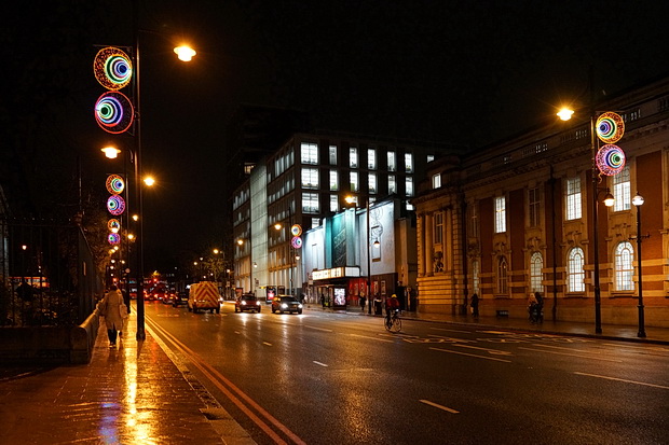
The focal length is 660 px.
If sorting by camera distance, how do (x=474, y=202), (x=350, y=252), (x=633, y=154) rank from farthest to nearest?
(x=350, y=252) > (x=474, y=202) > (x=633, y=154)

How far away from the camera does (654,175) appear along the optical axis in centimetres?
3105

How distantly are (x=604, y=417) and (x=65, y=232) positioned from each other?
44.6ft

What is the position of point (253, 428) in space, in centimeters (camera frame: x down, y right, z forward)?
(277, -110, 883)

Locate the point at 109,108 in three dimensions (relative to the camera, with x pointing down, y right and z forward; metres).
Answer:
(-2.99, -5.87, 17.12)

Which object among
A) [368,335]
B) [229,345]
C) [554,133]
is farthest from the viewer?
[554,133]

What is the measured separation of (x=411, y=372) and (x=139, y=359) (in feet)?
22.4

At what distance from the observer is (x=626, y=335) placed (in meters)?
26.0

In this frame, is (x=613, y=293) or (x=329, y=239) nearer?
(x=613, y=293)

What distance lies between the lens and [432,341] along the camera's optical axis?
78.6 ft

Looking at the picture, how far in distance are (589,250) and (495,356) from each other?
19.3 metres

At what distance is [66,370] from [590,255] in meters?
28.8

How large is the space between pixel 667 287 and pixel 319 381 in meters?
22.8

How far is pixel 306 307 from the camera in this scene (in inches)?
2822

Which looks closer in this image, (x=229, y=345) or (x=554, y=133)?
(x=229, y=345)

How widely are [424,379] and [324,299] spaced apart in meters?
53.3

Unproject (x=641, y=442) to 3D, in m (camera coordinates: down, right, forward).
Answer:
(2.61, 3.64, 7.78)

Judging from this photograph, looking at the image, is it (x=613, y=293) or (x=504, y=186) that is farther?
(x=504, y=186)

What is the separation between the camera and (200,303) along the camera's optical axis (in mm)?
53531

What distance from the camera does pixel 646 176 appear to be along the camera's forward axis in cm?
3148

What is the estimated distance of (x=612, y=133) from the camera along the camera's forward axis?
2684cm

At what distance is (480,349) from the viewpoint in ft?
66.5

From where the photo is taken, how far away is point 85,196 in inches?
1344
